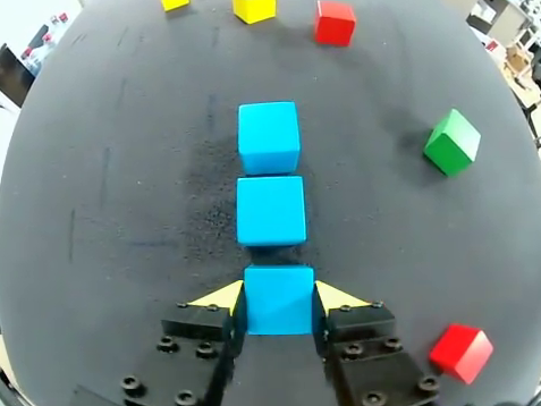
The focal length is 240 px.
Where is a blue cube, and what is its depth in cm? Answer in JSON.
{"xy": [269, 133], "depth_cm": 11.6}
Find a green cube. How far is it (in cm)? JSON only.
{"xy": [453, 144], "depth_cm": 12.2}
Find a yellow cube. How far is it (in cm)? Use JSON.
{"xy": [253, 1], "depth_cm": 15.9}
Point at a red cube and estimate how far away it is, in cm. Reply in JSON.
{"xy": [334, 16], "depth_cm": 14.8}
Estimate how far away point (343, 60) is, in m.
0.171
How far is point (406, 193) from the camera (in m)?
0.141
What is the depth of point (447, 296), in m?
0.123
